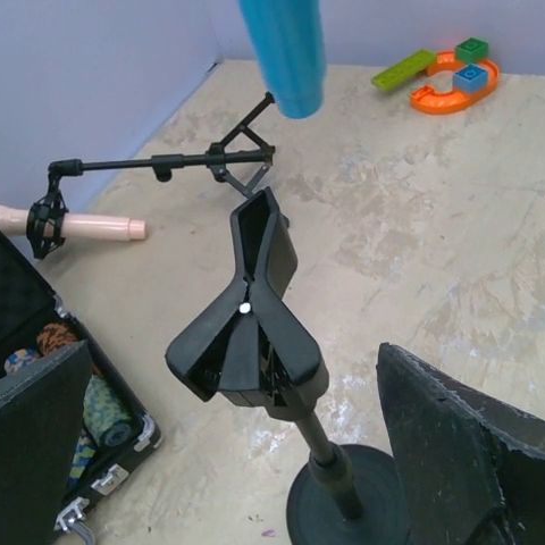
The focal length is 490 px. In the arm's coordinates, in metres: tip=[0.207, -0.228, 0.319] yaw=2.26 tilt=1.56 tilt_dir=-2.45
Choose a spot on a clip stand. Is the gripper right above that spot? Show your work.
Clip stand: at (248, 329)
Spot straight below the gripper: (239, 366)
Error right in the image ≈ 0.003 m
Error up in the image ≈ 0.012 m
Image right, in the arm's axes = (cos(yaw), sin(yaw)) = (cos(2.26), sin(2.26)) = (-0.636, 0.772)
Image up, in the arm's axes = (-sin(yaw), cos(yaw)) = (-0.772, -0.636)
Move = error right × image right + error up × image up = 0.003 × (-0.636, 0.772) + 0.012 × (-0.772, -0.636) = (-0.011, -0.005) m
Target = tip + move = (0.207, -0.228) + (-0.011, -0.005) = (0.196, -0.233) m
Length of the move = √((-0.011)² + (-0.005)²) = 0.012 m
Lined up (within 0.02 m)? 0.012 < 0.02, so yes
